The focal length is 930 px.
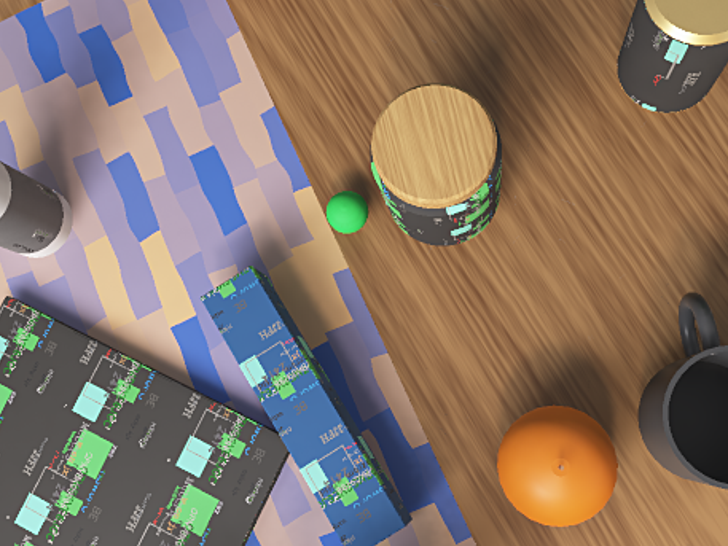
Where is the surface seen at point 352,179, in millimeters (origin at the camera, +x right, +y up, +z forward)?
(-8, 66, 650)

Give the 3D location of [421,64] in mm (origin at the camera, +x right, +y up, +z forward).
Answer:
(41, 149, 657)

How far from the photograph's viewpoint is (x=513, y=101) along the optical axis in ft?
2.112

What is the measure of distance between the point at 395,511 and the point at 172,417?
16.7 cm

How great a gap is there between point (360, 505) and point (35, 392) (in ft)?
0.797

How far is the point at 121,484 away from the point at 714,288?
413 mm

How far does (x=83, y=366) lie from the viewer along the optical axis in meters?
0.639

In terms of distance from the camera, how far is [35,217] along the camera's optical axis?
2.036ft

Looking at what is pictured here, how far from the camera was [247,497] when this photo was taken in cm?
60.9

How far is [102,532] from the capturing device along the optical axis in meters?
0.618

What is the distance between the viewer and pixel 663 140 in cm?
62.5

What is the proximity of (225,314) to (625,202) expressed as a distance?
27.7 cm

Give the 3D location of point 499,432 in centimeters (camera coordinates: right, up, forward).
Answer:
(8.9, -10.5, 60.8)

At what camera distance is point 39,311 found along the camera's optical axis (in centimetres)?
65.9

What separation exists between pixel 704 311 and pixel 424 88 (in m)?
0.206

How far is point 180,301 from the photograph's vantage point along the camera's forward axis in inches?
25.65

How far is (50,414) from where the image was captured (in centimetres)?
63.6
